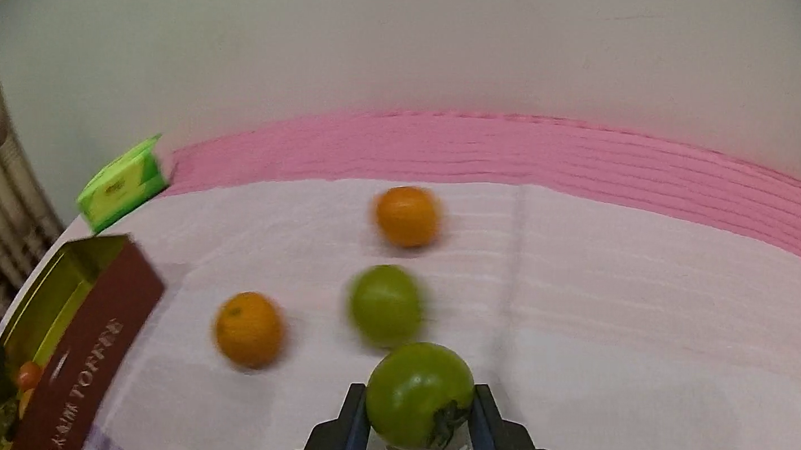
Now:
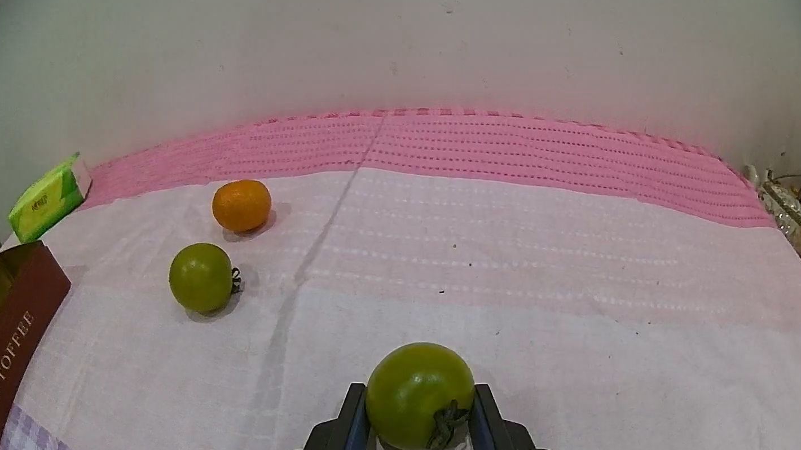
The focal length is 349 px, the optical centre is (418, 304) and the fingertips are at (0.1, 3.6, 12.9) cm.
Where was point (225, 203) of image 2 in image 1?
[395, 211]
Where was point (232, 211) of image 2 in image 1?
[403, 222]
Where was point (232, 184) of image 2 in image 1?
[399, 190]
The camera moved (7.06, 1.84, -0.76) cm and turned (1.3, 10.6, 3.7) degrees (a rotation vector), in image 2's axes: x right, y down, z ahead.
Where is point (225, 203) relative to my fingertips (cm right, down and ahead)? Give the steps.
Match in image 1: (395, 211)
Lens distortion: too large to triangulate
Depth ≈ 18.7 cm
Right of the camera ≈ -12.1 cm
Down from the camera ≈ -6.3 cm
Offset = (right, down, depth) - fingertips = (-12.1, -6.3, 18.7) - (0.1, 3.6, 12.9) = (-12.2, -9.9, 5.8) cm
If I closed now, would that point be between the fingertips? no
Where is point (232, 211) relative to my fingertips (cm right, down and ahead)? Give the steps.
Match in image 1: (403, 222)
Lens distortion: too large to triangulate
Depth ≈ 18.8 cm
Right of the camera ≈ -11.5 cm
Down from the camera ≈ -5.7 cm
Offset = (right, down, depth) - fingertips = (-11.5, -5.7, 18.8) - (0.1, 3.6, 12.9) = (-11.6, -9.3, 5.9) cm
If I closed now, would that point be between the fingertips? no
